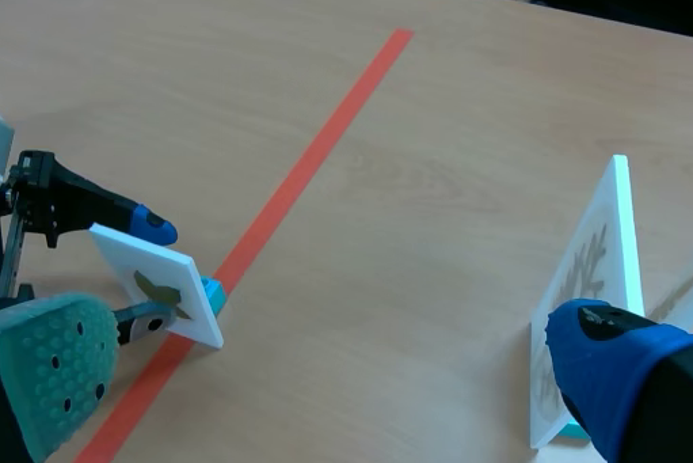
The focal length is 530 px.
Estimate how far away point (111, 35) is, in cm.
55.4
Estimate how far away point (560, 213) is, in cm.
41.4
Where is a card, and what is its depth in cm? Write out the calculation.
Pixel: (155, 273)
Edges: (92, 225), (216, 322)
Size in the image = √((216 - 92)² + (322 - 225)²) = 157 px
Real size ≈ 9.0 cm
Distance from the camera = focal length × real size / size in the image = 530 × 9.0 / 157 = 30.4 cm
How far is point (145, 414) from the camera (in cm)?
33.8
